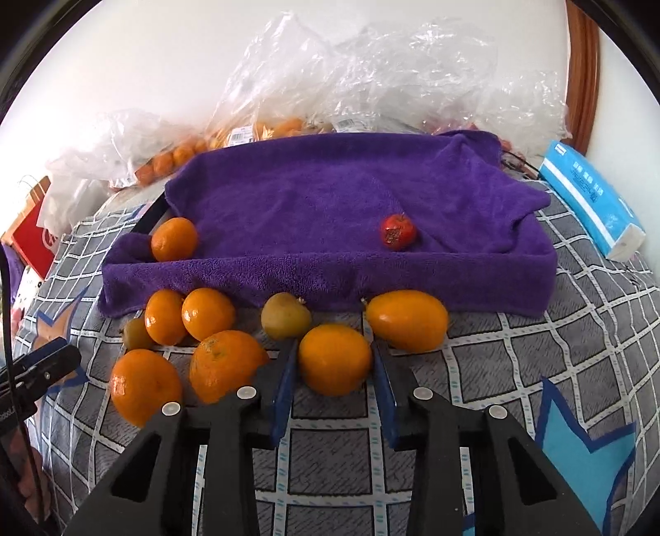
1. After a quarter turn clockwise, is the small red fruit at (397, 229) above or below the orange at (225, 360)?
Below.
2. If something were placed exactly halfway between the small red fruit at (397, 229) and the orange at (225, 360), would it appear to the left of the small red fruit at (397, 229)?
Yes.
